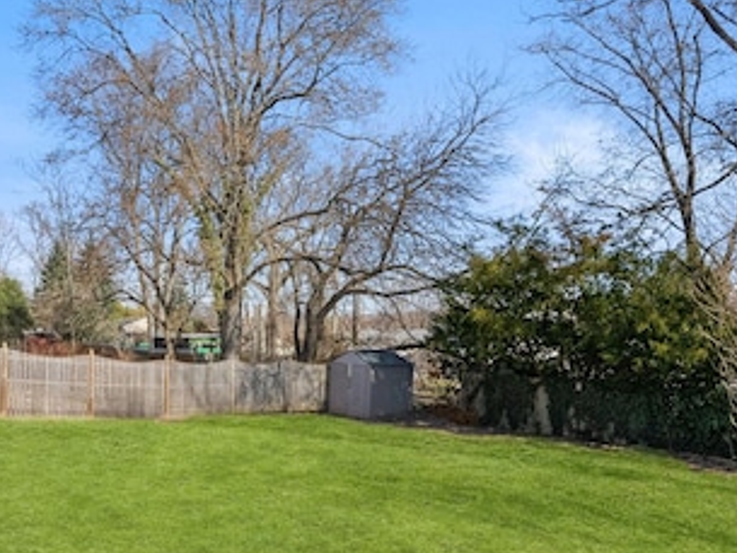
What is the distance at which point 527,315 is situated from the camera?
17.3 meters

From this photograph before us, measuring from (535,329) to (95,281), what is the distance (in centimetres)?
2002

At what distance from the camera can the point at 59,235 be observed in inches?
1554

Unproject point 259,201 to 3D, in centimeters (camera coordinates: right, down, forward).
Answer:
(-317, -213, 2488)

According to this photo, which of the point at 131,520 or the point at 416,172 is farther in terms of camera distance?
the point at 416,172

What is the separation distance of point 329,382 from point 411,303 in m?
6.44

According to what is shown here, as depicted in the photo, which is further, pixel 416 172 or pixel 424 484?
pixel 416 172

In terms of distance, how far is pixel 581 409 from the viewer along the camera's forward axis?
16.8 metres

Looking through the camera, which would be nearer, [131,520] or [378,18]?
[131,520]

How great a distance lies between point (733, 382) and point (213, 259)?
56.1 ft

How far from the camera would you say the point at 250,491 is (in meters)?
8.17

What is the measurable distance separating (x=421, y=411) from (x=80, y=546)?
592 inches

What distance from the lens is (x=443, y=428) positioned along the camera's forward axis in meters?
18.1

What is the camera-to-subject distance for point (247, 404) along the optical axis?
19.5 m

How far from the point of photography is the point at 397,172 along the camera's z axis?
23.0 metres

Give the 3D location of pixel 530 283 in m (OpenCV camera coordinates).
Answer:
(3.14, 0.18, 17.21)

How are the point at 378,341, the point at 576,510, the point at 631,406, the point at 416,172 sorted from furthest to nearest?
the point at 378,341 > the point at 416,172 > the point at 631,406 > the point at 576,510

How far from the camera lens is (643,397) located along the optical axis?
52.2 feet

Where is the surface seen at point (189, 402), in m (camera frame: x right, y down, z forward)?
(-3.83, 2.68, 17.88)

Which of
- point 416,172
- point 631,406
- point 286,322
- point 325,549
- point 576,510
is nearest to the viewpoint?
point 325,549

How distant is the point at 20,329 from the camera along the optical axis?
29.8 m

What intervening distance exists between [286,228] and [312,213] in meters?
3.76

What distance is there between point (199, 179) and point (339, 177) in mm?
3918
